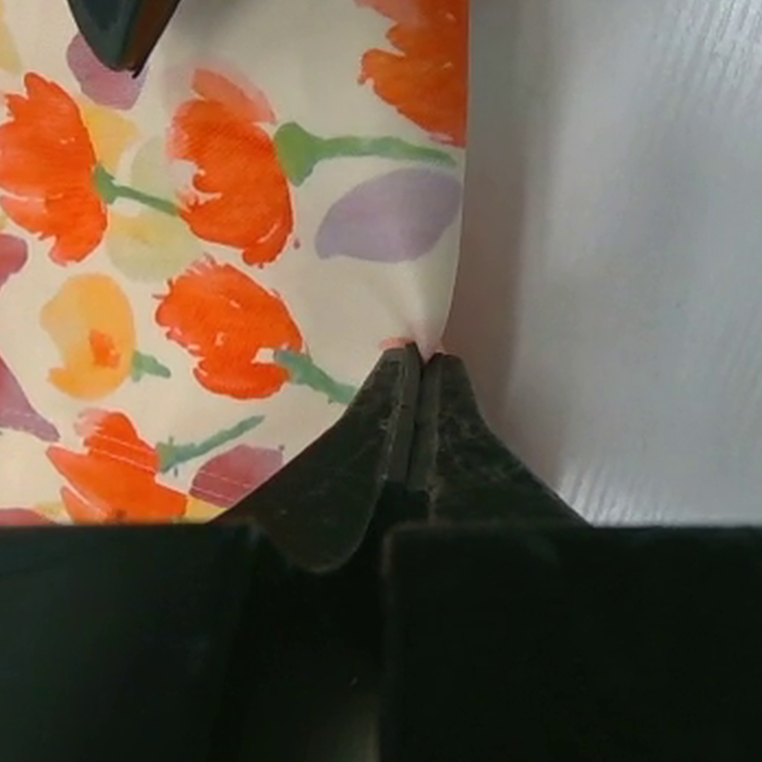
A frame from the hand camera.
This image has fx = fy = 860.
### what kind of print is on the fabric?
Watercolour-style flowers

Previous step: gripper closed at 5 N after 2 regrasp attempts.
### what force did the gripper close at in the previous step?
It closed at 5 N.

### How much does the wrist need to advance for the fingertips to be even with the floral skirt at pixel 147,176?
47 mm.

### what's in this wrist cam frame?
A dark two-fingered gripper is pinching the edge of a cream fabric with a colourful flower print, lying on a pale surface.

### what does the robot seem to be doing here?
Handling cloth, possibly folding it

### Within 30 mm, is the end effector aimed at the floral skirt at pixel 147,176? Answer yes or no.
No.

